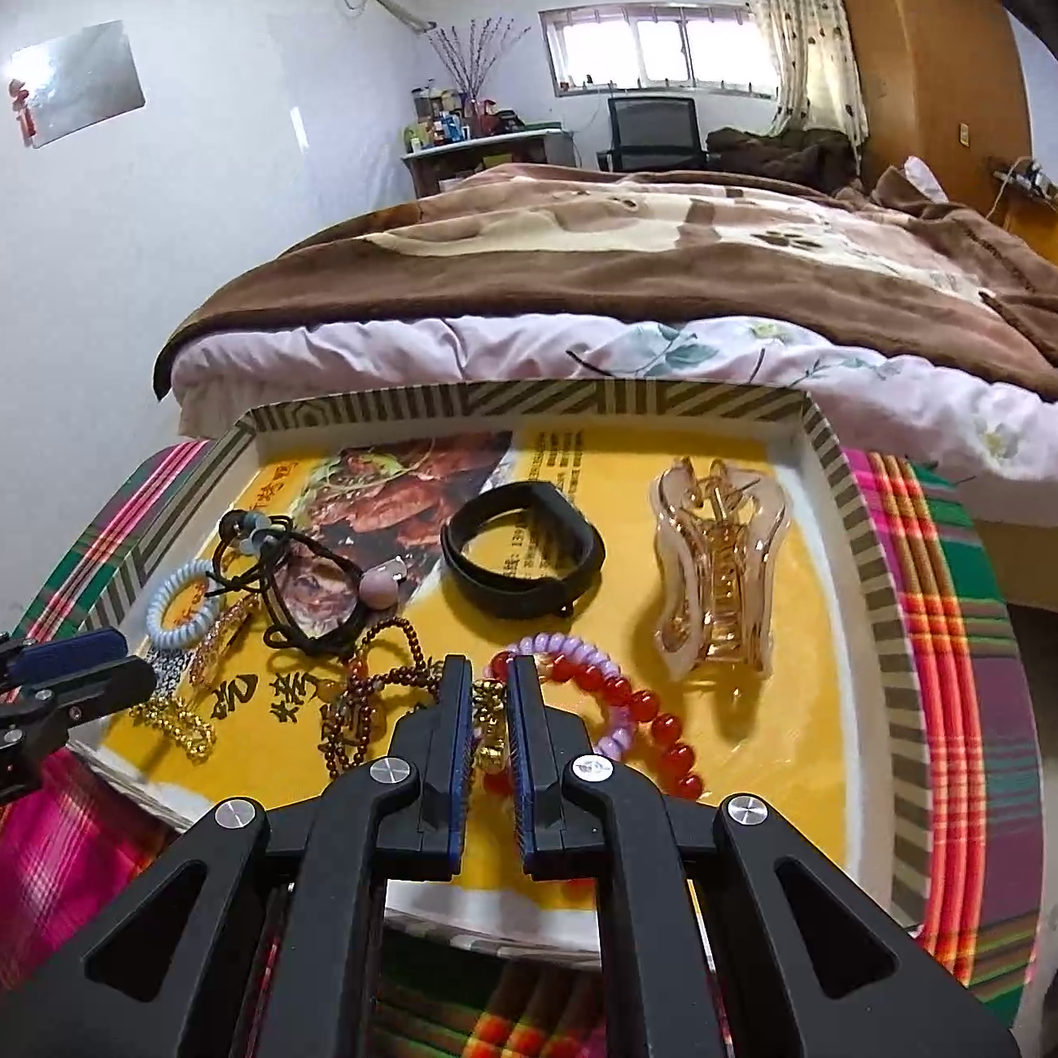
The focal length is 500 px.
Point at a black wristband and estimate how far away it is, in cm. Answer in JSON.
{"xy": [503, 596], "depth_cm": 17.4}
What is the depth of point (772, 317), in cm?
42.6
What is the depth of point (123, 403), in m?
1.10
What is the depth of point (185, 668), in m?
0.20
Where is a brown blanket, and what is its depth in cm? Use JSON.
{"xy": [444, 259], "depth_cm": 68.9}
